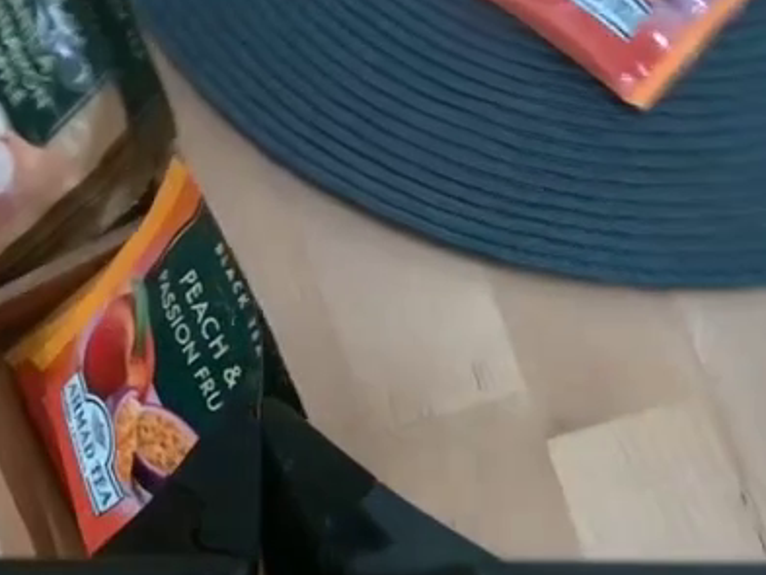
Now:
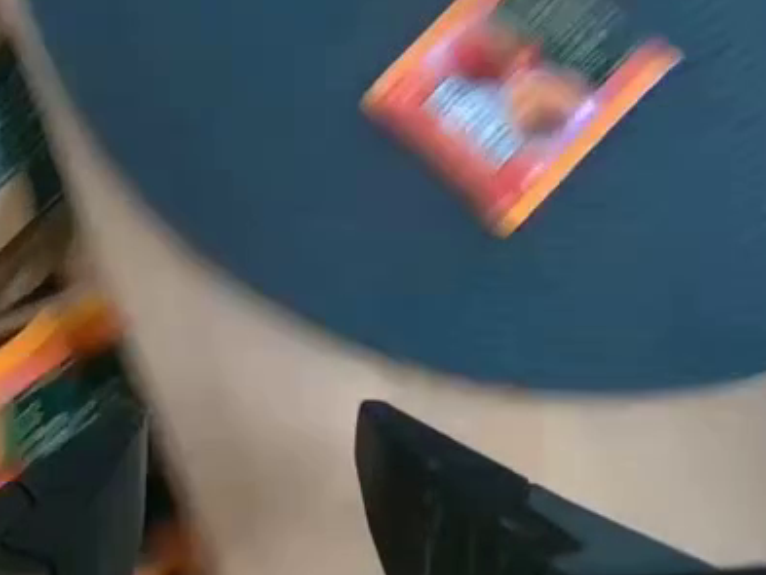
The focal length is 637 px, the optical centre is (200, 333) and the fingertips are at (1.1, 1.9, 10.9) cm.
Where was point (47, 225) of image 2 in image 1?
[141, 134]
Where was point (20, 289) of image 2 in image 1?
[119, 207]
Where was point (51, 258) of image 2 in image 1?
[149, 167]
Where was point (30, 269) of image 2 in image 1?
[126, 187]
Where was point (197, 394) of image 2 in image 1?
[307, 337]
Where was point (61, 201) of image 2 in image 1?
[157, 106]
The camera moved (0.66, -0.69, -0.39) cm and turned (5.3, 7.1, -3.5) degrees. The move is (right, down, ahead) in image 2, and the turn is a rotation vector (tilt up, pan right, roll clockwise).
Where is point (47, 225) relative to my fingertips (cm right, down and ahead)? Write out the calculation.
Match in image 1: (141, 134)
Lens distortion: small
Corrected for the turn = (141, 134) rotated by (-5.3, -7.1, 3.5) degrees = (73, 189)
Disparity in y = 189 - 225 = -36 px
Pixels from centre = 189 - 333 = -144 px
Depth = (focal length * move down - pixels from centre * move ahead) / disparity = (637 * (-0.69) - (-144) * (-0.39)) / (-36) = (-439.53 - 56.16) / (-36) = -495.69 / (-36) = 13.8 cm
Right of the camera = (x - centre x) * depth / focal length = (47 - 200) * 13.8 / 637 = -3.3 cm
Down from the camera = (y - centre y) * depth / focal length = (225 - 333) * 13.8 / 637 = -2.3 cm
From the fingertips = (right, down, depth) - fingertips = (-3.3, -2.3, 13.8) - (1.1, 1.9, 10.9) = (-4.4, -4.2, 2.9) cm
Is that point where the fingertips would close? no
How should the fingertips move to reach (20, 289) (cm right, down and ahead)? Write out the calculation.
Match in image 1: (119, 207)
Lens distortion: small
Corrected for the turn = (119, 207) rotated by (-5.3, -7.1, 3.5) degrees = (45, 258)
Disparity in y = 258 - 289 = -31 px
Pixels from centre = 258 - 333 = -75 px
Depth = (focal length * move down - pixels from centre * move ahead) / disparity = (637 * (-0.69) - (-75) * (-0.39)) / (-31) = (-439.53 - 29.25) / (-31) = -468.78 / (-31) = 15.1 cm
Right of the camera = (x - centre x) * depth / focal length = (20 - 200) * 15.1 / 637 = -4.3 cm
Down from the camera = (y - centre y) * depth / focal length = (289 - 333) * 15.1 / 637 = -1.0 cm
From the fingertips = (right, down, depth) - fingertips = (-4.3, -1.0, 15.1) - (1.1, 1.9, 10.9) = (-5.4, -2.9, 4.2) cm
Is that point where the fingertips would close? no
